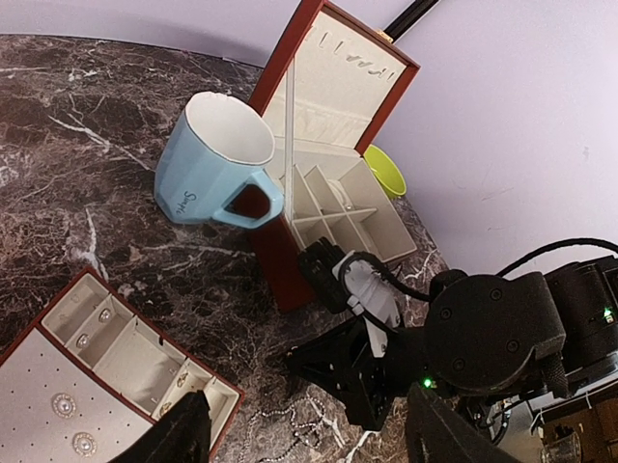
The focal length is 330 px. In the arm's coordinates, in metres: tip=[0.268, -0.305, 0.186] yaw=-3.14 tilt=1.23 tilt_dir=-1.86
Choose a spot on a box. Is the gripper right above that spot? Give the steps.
Box: pixel (333, 81)
Spot straight below the gripper: (159, 431)
Error right in the image ≈ 0.064 m
Error up in the image ≈ 0.359 m
Image right, in the arm's axes = (cos(yaw), sin(yaw)) = (cos(-3.14), sin(-3.14)) = (-1.000, -0.002)
Image up, in the arm's axes = (-sin(yaw), cos(yaw)) = (0.002, -1.000)
Move = error right * image right + error up * image up = 0.064 * (-1.000, -0.002) + 0.359 * (0.002, -1.000) = (-0.063, -0.359) m
Goal = tip + move = (0.268, -0.305) + (-0.063, -0.359) = (0.205, -0.664) m
Length of the move = sqrt((-0.063)^2 + (-0.359)^2) = 0.364 m
Lined up (within 0.02 m)? 0.364 >= 0.02, so no
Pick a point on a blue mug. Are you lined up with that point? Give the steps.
Blue mug: pixel (210, 164)
Spot straight below the gripper: (159, 431)
Error right in the image ≈ -0.031 m (measured in the arm's xy plane; from this camera angle, the point appears right of the landing spot)
Error up in the image ≈ 0.171 m
Image right, in the arm's axes = (cos(yaw), sin(yaw)) = (cos(-3.14), sin(-3.14)) = (-1.000, -0.002)
Image up, in the arm's axes = (-sin(yaw), cos(yaw)) = (0.002, -1.000)
Move = error right * image right + error up * image up = -0.031 * (-1.000, -0.002) + 0.171 * (0.002, -1.000) = (0.031, -0.171) m
Goal = tip + move = (0.268, -0.305) + (0.031, -0.171) = (0.299, -0.476) m
Length of the move = sqrt(0.031^2 + (-0.171)^2) = 0.174 m
Lined up (within 0.02 m)? 0.174 >= 0.02, so no
